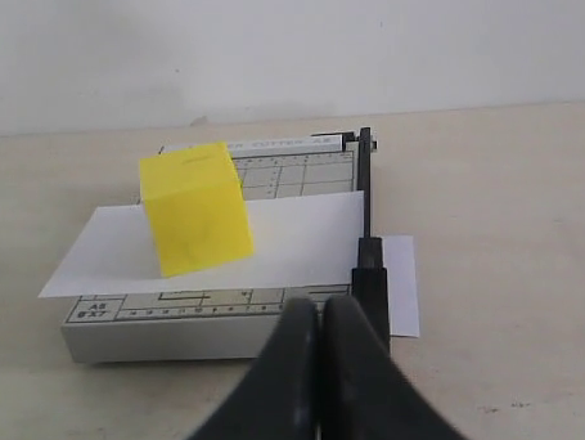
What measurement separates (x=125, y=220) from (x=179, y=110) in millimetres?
248

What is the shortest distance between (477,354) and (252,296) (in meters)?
0.140

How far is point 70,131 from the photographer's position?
741 mm

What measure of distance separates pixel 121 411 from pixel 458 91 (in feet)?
1.484

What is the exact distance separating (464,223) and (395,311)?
11.3cm

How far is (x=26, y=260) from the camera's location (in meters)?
0.538

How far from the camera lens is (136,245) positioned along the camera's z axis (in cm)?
46.1

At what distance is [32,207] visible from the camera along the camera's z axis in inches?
24.05

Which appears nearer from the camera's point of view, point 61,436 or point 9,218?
point 61,436

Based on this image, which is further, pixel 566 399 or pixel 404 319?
pixel 404 319

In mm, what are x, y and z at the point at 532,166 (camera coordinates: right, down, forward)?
(212, -47, 549)

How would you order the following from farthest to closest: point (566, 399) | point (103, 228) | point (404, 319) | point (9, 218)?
point (9, 218) → point (103, 228) → point (404, 319) → point (566, 399)

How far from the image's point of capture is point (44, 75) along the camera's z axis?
0.703 m

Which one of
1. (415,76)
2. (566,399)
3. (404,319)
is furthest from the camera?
(415,76)

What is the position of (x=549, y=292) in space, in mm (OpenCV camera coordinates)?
(170, 48, 417)

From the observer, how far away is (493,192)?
525mm

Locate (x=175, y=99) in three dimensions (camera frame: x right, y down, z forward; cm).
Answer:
(-12.9, -13.3, 70.0)

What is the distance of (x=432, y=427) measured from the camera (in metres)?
0.077

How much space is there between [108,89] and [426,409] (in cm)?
68.0

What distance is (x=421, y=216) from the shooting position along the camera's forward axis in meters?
0.510

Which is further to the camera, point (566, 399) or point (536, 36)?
point (536, 36)

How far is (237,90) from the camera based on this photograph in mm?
684

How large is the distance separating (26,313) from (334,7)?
389mm
